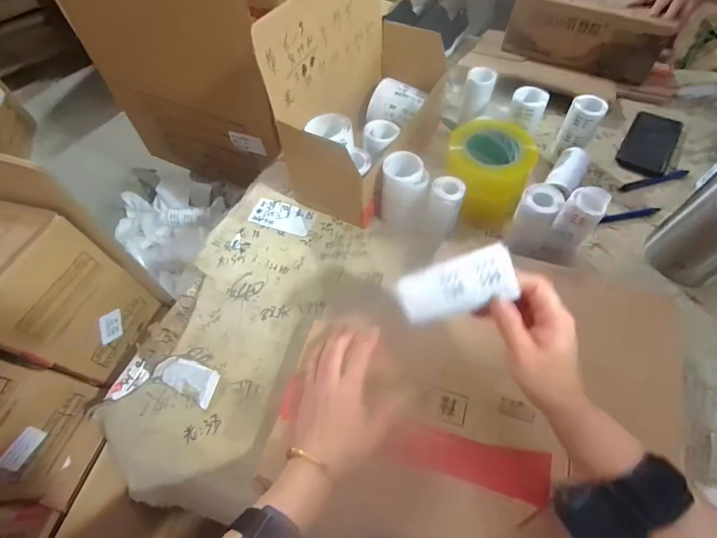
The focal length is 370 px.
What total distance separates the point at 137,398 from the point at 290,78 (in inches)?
17.14

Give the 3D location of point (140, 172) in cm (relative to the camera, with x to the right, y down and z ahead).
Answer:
(-58.4, -25.9, 99.3)

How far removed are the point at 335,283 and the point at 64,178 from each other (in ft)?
4.86

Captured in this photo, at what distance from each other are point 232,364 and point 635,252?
1.919ft

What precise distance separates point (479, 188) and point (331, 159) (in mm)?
222

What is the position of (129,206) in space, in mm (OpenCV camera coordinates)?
(-607, -165, 981)

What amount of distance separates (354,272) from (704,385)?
1.505 feet

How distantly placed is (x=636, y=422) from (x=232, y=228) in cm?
57.1

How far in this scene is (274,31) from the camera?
42.4cm

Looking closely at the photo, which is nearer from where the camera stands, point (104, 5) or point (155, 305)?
point (155, 305)

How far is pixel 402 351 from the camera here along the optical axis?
40.5cm

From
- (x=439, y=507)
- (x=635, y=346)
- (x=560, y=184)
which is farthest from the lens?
(x=560, y=184)

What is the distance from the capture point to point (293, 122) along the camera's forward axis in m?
0.51

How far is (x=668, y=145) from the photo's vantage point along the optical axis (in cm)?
64.6

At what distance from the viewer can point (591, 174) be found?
62.4 centimetres

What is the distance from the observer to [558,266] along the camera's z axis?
1.666ft

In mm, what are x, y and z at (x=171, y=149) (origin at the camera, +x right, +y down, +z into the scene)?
(-535, -342, 1056)

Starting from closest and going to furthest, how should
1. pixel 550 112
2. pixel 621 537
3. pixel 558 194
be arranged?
1. pixel 621 537
2. pixel 558 194
3. pixel 550 112

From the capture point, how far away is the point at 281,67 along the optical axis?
17.80 inches

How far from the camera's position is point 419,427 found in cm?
39.3

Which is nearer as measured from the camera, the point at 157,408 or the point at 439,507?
the point at 439,507

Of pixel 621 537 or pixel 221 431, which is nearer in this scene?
pixel 621 537

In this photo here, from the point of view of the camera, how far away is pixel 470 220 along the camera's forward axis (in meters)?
0.56
